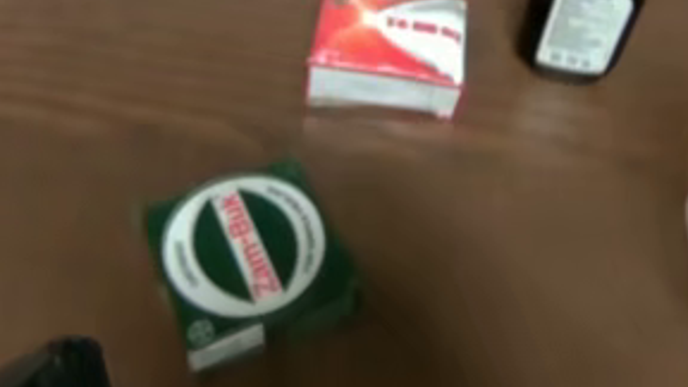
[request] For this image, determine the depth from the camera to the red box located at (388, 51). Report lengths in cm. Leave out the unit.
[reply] 34.6
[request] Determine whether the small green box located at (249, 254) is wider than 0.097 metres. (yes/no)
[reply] no
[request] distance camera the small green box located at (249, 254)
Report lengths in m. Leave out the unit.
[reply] 0.278
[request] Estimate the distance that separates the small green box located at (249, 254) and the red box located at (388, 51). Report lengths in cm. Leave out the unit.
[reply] 11.1
